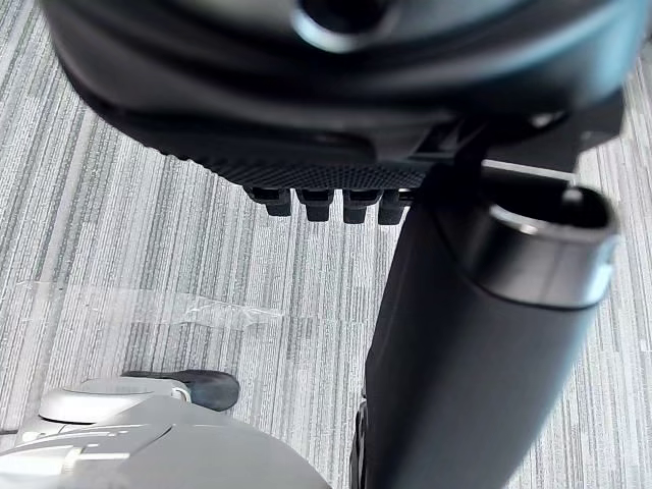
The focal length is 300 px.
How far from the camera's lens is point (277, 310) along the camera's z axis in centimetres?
62.0

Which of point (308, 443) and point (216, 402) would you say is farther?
point (308, 443)

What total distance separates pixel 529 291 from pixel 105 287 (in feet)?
2.172

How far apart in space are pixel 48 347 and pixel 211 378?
261 millimetres

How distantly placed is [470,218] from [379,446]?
0.160 feet

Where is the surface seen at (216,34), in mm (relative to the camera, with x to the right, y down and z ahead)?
(-15, -28, 37)

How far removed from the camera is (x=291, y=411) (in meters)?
0.593

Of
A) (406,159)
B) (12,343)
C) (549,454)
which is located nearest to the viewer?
(406,159)

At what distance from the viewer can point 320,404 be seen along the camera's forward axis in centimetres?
61.3

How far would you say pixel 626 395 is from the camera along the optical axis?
0.940 m

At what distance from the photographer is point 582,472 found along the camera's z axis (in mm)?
813

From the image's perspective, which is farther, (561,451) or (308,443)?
(561,451)

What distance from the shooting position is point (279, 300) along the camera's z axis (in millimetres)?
625

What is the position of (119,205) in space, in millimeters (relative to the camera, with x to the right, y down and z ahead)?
(-409, -101, 566)

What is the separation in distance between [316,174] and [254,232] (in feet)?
1.962

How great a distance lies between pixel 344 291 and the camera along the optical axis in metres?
0.676

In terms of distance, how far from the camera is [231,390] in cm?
54.5

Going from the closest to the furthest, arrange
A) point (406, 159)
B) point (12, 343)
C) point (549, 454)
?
point (406, 159)
point (12, 343)
point (549, 454)

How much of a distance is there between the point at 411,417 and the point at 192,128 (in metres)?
0.059

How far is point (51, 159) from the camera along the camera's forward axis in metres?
0.548

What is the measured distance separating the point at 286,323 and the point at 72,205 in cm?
44.1

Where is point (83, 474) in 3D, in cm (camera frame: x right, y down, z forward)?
(-15.3, 12.8, 17.7)
